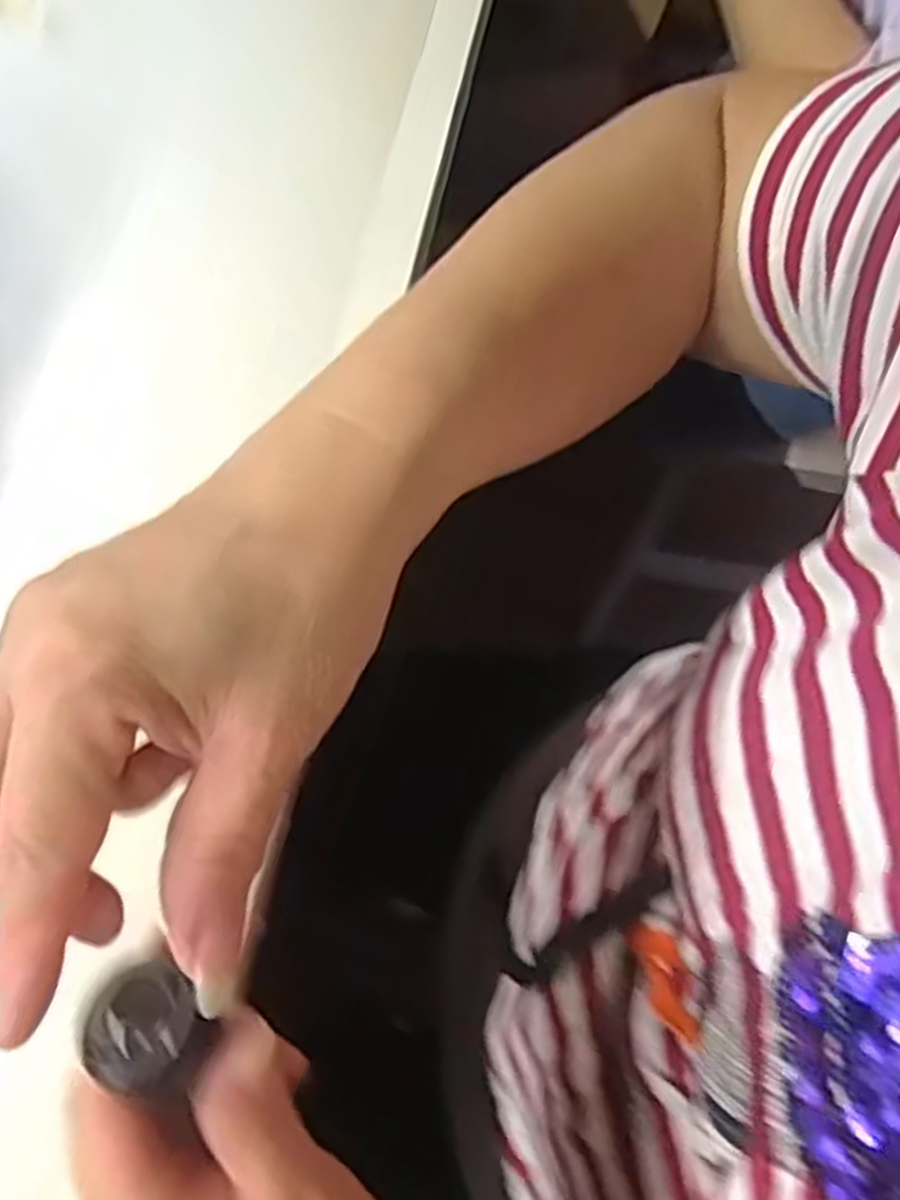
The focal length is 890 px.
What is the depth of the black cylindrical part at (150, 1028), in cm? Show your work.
Edges: (168, 953), (97, 1083)
Actual span: about 3.2 cm
Span in pixels = sqrt((168 - 97)^2 + (1083 - 953)^2) = 148 px
Depth = focal length * actual span / span in pixels = 890 * 3.2 / 148 = 19.2 cm
